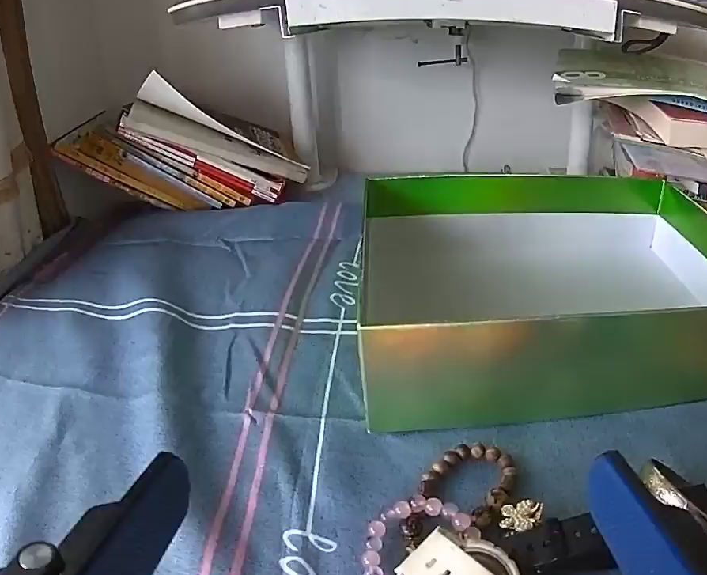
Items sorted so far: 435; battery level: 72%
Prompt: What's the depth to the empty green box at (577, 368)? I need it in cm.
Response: 22.5cm

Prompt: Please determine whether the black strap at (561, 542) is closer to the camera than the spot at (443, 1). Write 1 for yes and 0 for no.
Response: 1

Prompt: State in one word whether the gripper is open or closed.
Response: Open

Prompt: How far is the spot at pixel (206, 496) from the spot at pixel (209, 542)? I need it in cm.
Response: 2.8cm

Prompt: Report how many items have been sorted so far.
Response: 435 items

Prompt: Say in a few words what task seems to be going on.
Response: Putting accessories into a box

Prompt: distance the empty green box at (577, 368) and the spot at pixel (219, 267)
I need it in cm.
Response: 32.3cm

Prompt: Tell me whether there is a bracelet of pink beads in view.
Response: Yes, a pink beaded bracelet is in view.

